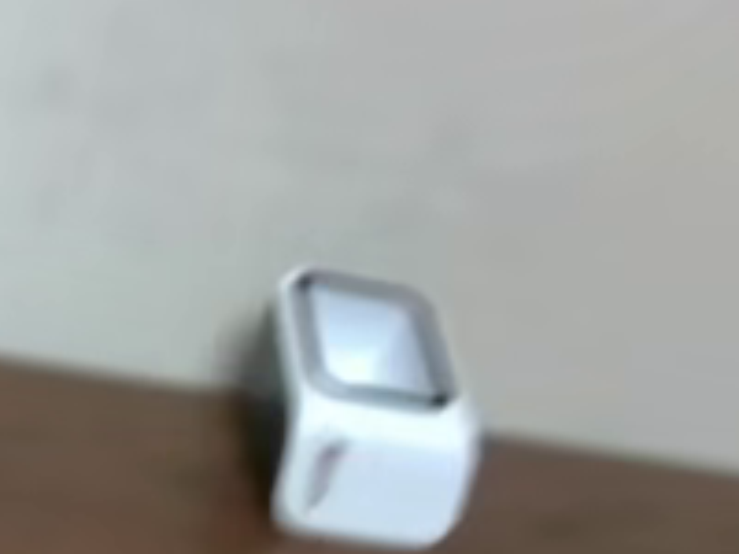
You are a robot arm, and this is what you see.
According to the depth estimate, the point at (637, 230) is sixty-nine centimetres from the camera.
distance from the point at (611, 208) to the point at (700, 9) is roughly eleven centimetres
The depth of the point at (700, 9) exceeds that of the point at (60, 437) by twelve centimetres.
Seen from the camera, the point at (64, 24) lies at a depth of fifty-five centimetres.
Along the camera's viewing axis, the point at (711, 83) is sixty-seven centimetres out.
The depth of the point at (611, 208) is sixty-eight centimetres.
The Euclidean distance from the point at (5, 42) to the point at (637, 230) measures thirty-five centimetres.
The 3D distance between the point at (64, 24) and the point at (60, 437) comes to nineteen centimetres.
